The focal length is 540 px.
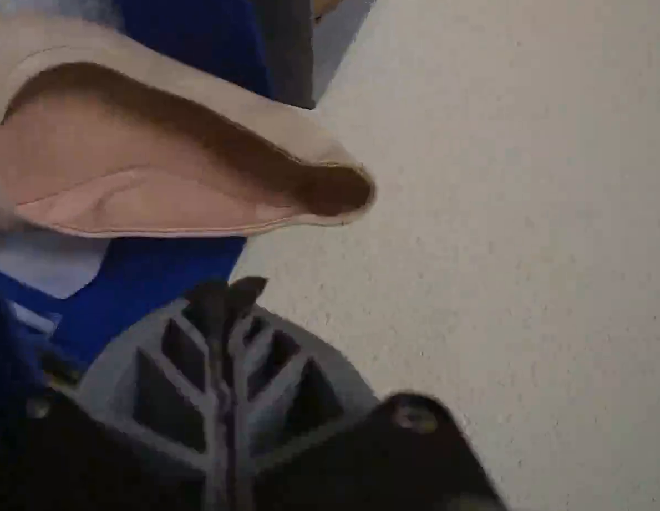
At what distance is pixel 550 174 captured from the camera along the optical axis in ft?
1.155

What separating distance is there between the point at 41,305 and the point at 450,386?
8.68 inches

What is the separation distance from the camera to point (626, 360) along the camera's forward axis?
297mm

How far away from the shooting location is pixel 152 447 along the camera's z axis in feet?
0.246

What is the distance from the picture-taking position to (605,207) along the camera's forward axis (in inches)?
13.26

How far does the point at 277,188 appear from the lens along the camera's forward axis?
25.1 centimetres

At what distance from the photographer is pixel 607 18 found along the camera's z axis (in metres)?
0.402

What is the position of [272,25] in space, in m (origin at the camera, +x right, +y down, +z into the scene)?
(-0.024, -0.109, 0.245)

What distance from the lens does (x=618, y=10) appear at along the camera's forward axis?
40.4 cm

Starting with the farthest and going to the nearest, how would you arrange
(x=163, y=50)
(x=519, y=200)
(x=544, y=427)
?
(x=519, y=200) → (x=544, y=427) → (x=163, y=50)

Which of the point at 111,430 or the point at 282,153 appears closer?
the point at 111,430

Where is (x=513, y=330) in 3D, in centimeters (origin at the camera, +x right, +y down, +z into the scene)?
(10.0, 4.1, 31.4)

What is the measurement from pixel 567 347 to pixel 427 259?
0.290 feet

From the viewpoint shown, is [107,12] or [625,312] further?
[625,312]

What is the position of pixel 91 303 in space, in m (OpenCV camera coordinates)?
(-0.127, 0.030, 0.281)

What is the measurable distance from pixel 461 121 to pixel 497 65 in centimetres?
5.9

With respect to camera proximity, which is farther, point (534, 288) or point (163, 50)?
point (534, 288)

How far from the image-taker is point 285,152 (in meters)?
0.239

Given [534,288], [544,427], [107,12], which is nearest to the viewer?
[107,12]

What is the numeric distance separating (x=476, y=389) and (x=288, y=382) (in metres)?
0.229

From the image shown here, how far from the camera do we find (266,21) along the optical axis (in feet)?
0.797

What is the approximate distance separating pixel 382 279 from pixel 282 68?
141 mm

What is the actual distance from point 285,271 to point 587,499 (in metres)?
0.199
